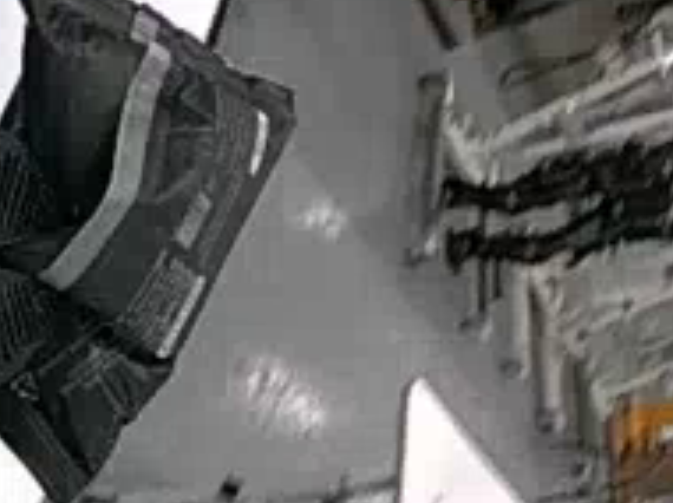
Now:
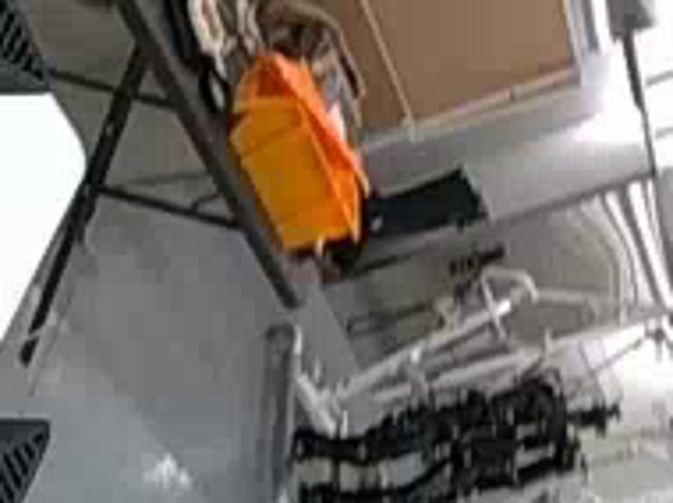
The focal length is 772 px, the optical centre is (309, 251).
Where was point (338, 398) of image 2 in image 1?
[488, 147]
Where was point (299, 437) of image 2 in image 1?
[447, 186]
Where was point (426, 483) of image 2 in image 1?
[573, 232]
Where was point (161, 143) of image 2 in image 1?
out of view
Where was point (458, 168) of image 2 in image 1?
out of view
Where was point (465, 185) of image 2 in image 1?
out of view
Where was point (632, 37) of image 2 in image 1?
out of view
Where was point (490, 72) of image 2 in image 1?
out of view
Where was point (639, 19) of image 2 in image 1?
out of view
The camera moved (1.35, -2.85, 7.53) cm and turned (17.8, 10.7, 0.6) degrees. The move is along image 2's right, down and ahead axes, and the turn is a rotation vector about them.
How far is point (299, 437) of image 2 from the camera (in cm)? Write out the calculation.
In image 1: (447, 186)
Lens distortion: small
With the camera's turn undone = (447, 186) rotated by (-17.8, -10.7, -0.6) degrees = (302, 428)
Parallax in y = 428 − 437 = -9 px, too small to triangulate
Depth ≈ 325.6 cm
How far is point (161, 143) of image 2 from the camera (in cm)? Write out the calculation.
In image 1: out of view, so can't triangulate
Depth ≈ 304.3 cm
